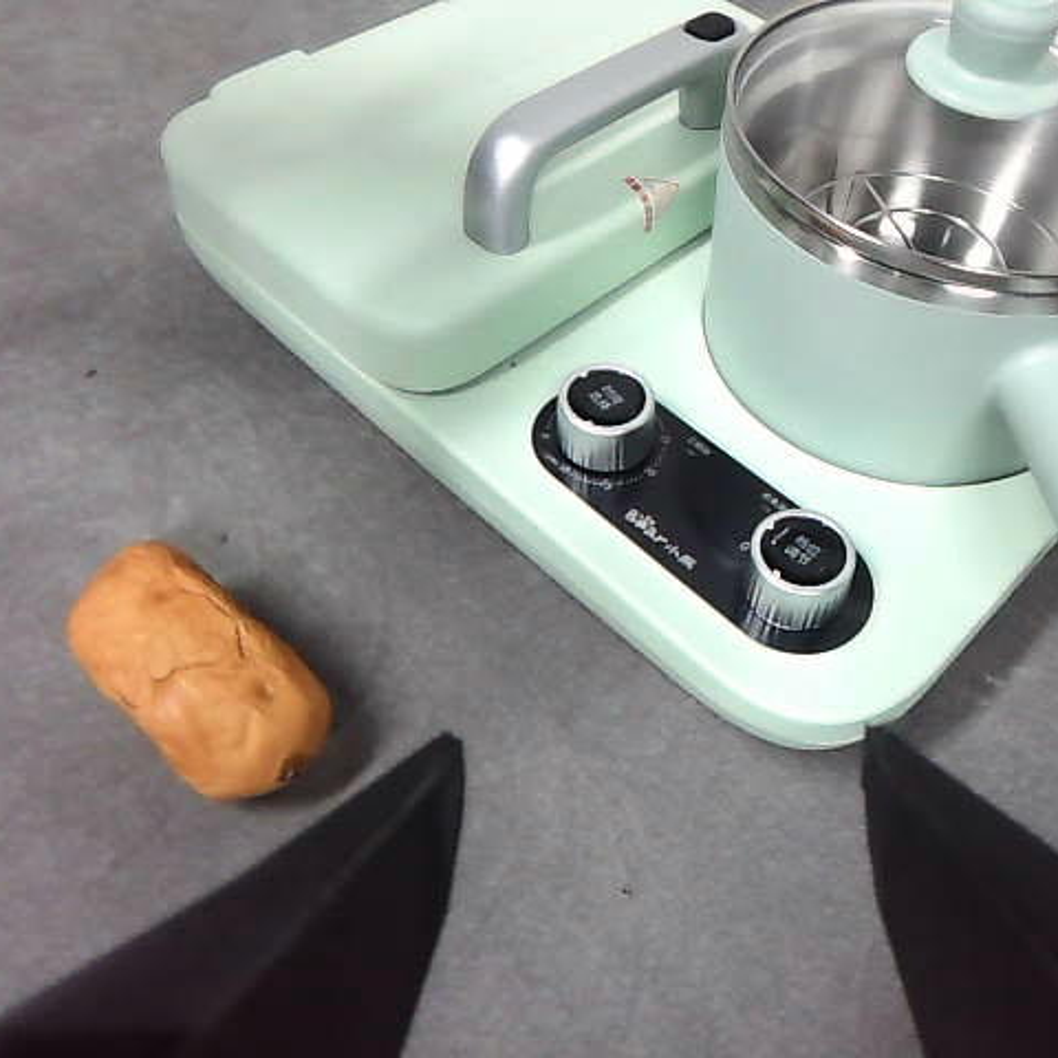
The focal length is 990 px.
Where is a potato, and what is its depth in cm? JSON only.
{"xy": [234, 710], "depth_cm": 29.3}
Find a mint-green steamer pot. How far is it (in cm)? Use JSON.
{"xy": [900, 307], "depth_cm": 28.9}
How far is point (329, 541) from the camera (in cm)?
37.9
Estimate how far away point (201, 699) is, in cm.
29.2
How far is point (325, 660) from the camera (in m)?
0.35
